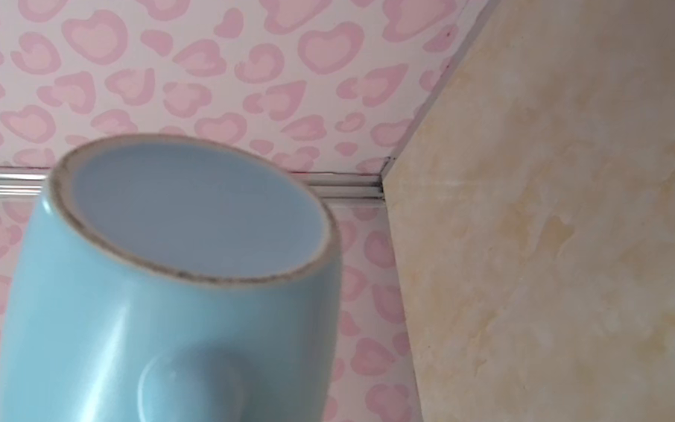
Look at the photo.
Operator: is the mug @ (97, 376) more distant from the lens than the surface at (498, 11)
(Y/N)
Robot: N
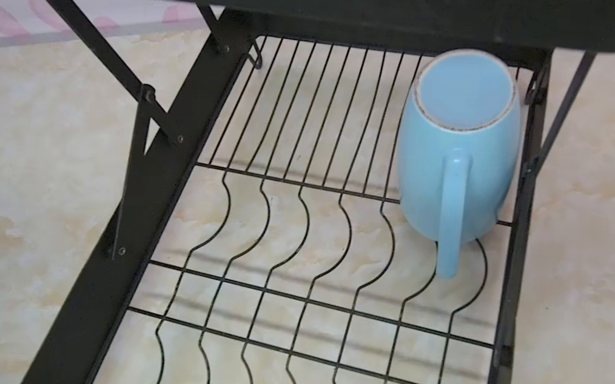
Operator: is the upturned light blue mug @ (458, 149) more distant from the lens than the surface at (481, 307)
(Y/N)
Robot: N
